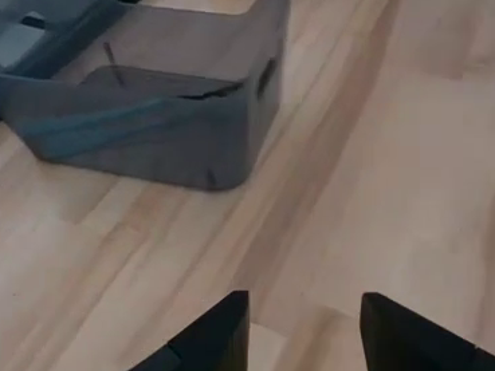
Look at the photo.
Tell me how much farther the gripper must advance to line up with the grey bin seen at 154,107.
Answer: Only counting the approach direction, the grey bin seen at 154,107 is forward of the fingertip plane by 16.4 centimetres.
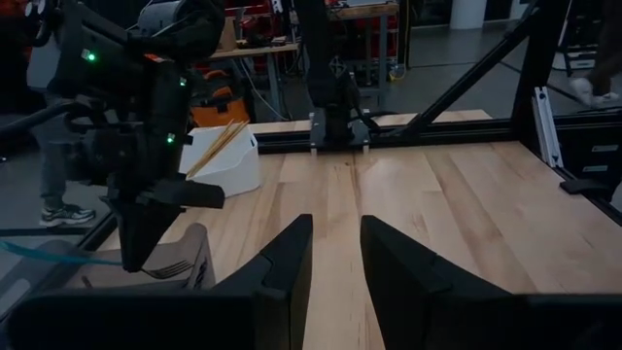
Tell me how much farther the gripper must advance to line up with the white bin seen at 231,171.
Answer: Only counting the approach direction, the white bin seen at 231,171 is forward of the fingertip plane by 39.7 centimetres.
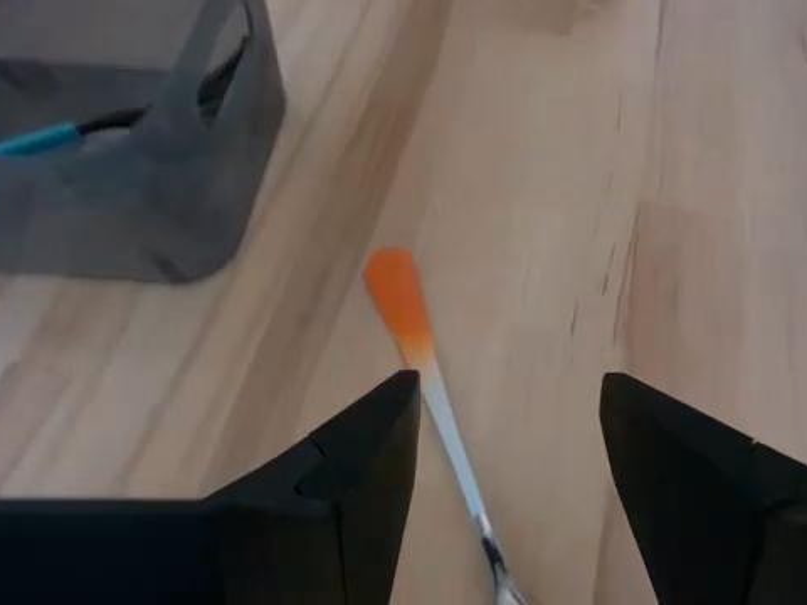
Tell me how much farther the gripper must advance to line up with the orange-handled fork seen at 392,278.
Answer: Only counting the approach direction, the orange-handled fork seen at 392,278 is forward of the fingertip plane by 12.0 centimetres.
